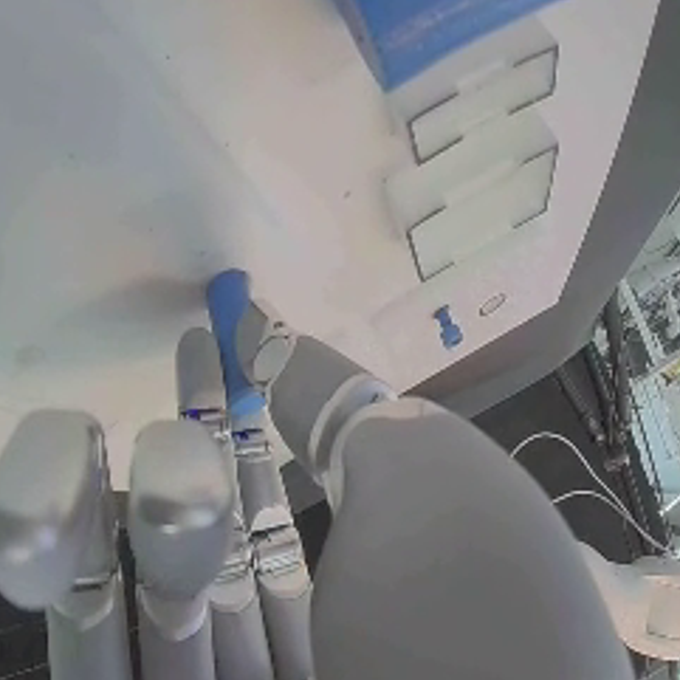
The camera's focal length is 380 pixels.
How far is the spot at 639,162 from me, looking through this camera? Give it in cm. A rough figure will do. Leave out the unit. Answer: 20
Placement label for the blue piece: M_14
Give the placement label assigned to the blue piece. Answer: The blue piece's placement label is M_14.
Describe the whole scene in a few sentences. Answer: A grey robotic hand holds a slim blue object over a white surface. Nearby are another small blue piece, two pale block-like holders and part of a larger blue object. Beyond the edge of the surface, there are white cables and some cluttered equipment over a dark floor.
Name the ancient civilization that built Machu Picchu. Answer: Machu Picchu was built by the Inca civilization.
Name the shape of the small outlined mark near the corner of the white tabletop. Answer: Oval ring
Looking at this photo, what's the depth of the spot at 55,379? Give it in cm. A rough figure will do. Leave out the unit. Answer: 13
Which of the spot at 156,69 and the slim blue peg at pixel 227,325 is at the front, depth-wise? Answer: spot at 156,69
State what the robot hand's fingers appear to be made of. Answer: They appear to be made of smooth grey plastic or metal.
